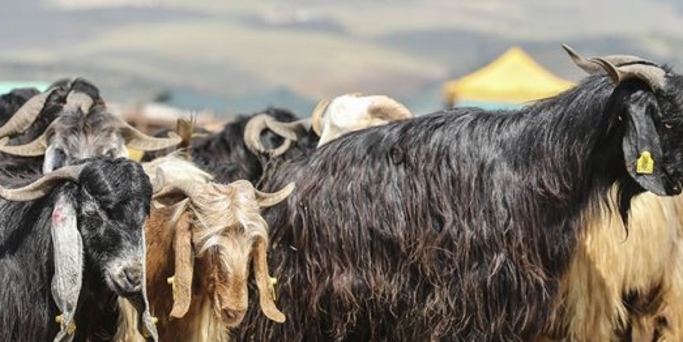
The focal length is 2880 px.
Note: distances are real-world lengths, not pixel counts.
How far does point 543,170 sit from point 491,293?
29.6 inches

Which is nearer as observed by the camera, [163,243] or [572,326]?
[163,243]

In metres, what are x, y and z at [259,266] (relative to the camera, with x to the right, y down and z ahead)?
(-0.44, 0.51, 15.34)

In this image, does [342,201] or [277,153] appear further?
[277,153]

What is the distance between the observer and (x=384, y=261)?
16235 millimetres

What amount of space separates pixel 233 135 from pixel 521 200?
8.04 meters

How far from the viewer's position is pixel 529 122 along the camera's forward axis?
53.0 ft

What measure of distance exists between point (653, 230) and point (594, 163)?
4.69 metres

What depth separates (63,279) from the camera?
14.0 meters

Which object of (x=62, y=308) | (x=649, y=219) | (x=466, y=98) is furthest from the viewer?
(x=466, y=98)

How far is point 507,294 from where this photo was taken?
1570 centimetres

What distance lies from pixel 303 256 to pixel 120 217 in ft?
8.72

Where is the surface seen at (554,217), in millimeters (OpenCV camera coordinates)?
(1168, 254, 15814)

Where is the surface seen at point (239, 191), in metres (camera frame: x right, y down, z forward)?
(-0.56, 0.11, 15.72)

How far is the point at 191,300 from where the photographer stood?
15.6 m

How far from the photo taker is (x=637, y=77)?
15.4 m

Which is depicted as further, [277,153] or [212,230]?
[277,153]

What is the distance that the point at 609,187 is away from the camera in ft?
52.3

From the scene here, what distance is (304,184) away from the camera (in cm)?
1689

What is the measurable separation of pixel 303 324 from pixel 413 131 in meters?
1.29

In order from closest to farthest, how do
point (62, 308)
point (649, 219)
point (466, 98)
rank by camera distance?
point (62, 308) < point (649, 219) < point (466, 98)

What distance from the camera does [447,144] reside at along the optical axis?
53.5 ft

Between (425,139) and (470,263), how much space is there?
1.01m
